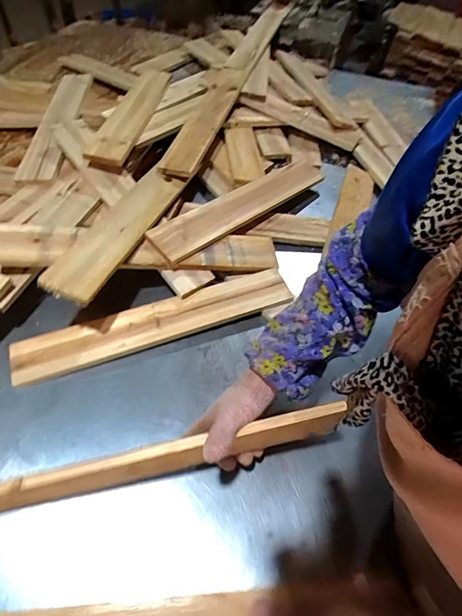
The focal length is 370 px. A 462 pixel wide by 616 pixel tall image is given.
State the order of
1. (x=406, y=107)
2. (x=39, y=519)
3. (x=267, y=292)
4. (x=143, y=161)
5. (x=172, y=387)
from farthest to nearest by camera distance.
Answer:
1. (x=406, y=107)
2. (x=143, y=161)
3. (x=267, y=292)
4. (x=172, y=387)
5. (x=39, y=519)

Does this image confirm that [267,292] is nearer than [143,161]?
Yes

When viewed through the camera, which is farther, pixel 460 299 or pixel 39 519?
pixel 39 519

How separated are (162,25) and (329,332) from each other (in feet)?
4.82

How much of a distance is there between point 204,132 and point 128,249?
35.8 centimetres

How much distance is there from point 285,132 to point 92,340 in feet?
2.52

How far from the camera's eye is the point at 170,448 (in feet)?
1.47

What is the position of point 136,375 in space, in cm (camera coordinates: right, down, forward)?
(-15.8, 11.3, 62.0)

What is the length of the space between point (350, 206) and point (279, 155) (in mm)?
251

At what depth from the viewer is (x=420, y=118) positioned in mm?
1098

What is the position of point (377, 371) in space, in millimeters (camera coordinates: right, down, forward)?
(95, 41, 238)

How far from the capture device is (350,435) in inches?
22.01

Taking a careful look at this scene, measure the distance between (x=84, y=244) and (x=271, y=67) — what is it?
0.80 m

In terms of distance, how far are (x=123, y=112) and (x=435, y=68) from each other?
1.51 meters

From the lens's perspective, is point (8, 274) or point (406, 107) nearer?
point (8, 274)

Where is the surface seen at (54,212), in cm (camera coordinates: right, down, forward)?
(-34.5, -18.5, 71.9)

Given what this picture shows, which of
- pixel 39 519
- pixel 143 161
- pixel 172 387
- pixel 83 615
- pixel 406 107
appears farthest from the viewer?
pixel 406 107

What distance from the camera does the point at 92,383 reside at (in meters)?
0.61

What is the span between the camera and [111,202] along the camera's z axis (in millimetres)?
759

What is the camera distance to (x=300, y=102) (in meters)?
1.02

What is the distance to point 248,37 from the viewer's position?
1.06 metres

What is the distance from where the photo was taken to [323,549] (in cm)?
48.3

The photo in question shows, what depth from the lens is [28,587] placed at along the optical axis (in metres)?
0.45
